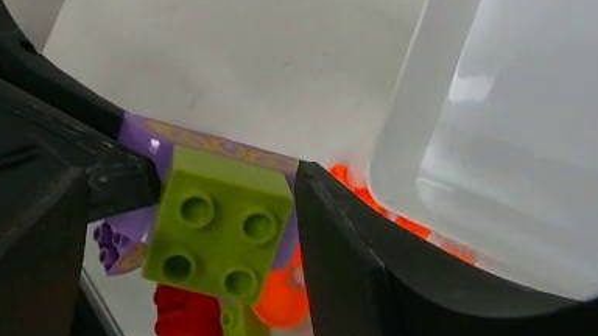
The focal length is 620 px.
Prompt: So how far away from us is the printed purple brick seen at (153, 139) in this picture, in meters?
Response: The depth of the printed purple brick seen at (153, 139) is 0.170 meters.

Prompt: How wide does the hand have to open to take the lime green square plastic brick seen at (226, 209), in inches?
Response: A grasp on the lime green square plastic brick seen at (226, 209) requires a jaw opening of about 1.2 inches.

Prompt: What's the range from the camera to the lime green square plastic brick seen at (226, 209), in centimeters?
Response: The distance from the camera to the lime green square plastic brick seen at (226, 209) is 15.4 centimeters.

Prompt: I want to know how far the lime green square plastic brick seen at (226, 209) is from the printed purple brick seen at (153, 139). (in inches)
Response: Straight-line distance, the lime green square plastic brick seen at (226, 209) to the printed purple brick seen at (153, 139): 1.2 inches.

